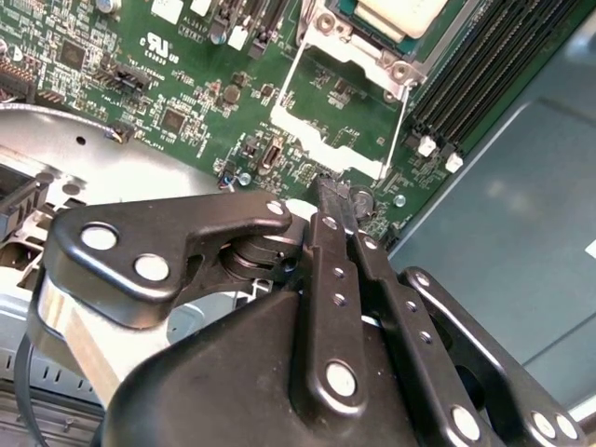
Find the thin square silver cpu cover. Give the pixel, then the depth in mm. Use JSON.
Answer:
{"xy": [321, 143], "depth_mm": 165}

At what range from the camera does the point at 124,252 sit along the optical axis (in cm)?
7.0

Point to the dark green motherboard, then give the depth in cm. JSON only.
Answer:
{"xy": [186, 85], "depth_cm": 20.0}

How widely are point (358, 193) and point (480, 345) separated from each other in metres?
0.142

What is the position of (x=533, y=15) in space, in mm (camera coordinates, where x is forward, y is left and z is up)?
(183, -119, 104)

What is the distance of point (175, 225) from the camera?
0.279ft

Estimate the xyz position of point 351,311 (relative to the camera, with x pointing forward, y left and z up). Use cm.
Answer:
(8.2, -1.2, -2.0)

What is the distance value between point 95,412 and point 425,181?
0.808ft

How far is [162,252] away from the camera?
0.075m

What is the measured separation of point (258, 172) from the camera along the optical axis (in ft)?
0.711

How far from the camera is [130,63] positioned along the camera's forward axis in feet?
0.635

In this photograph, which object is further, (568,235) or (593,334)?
(568,235)

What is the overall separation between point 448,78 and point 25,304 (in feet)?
0.805

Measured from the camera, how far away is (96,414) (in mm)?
217

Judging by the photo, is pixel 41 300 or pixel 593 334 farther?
pixel 593 334

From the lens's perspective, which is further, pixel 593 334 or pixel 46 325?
pixel 593 334

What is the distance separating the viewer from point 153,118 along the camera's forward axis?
0.689ft

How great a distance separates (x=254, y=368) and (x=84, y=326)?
0.105 ft

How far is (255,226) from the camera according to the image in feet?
0.340
